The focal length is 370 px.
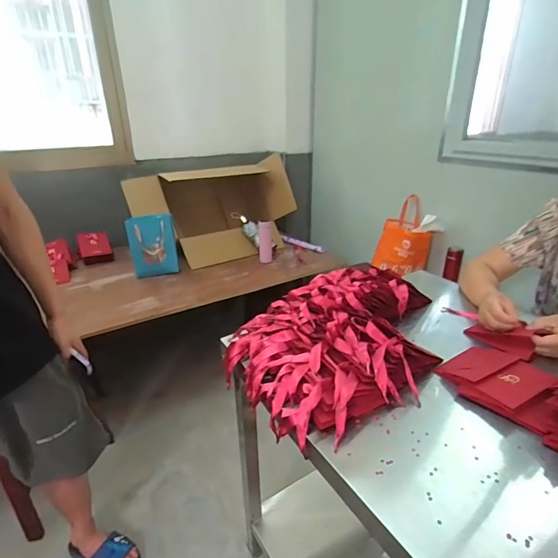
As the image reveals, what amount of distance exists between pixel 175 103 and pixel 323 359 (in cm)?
186.8

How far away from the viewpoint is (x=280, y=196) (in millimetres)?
2154

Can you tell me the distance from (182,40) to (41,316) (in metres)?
1.737

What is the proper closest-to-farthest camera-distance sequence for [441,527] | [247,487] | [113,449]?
[441,527]
[247,487]
[113,449]

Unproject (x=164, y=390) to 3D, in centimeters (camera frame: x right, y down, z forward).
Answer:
(-64.5, 62.9, 210.1)

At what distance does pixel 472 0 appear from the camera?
1.387m

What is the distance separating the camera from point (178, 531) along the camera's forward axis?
3.985 ft

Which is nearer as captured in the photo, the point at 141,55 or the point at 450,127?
the point at 450,127

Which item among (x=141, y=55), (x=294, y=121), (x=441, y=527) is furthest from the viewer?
(x=294, y=121)

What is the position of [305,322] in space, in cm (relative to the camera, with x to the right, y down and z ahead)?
(5.5, 9.1, 77.7)

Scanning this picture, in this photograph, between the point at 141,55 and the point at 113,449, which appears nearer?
the point at 113,449

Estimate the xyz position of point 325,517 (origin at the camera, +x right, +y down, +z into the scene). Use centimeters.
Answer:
(13.6, 69.5, 108.2)

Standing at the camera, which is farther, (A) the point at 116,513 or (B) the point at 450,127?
(B) the point at 450,127

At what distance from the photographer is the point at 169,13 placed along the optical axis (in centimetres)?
185.5

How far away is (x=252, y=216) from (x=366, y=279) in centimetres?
147.4

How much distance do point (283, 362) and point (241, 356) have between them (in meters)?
0.117

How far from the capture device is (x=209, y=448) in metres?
1.494

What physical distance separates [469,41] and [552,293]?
3.322 feet

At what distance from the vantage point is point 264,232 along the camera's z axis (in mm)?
1891

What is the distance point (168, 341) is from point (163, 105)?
130.3 cm

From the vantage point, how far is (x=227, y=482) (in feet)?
4.585

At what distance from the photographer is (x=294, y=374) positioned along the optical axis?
2.193 feet

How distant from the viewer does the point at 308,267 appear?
1881mm
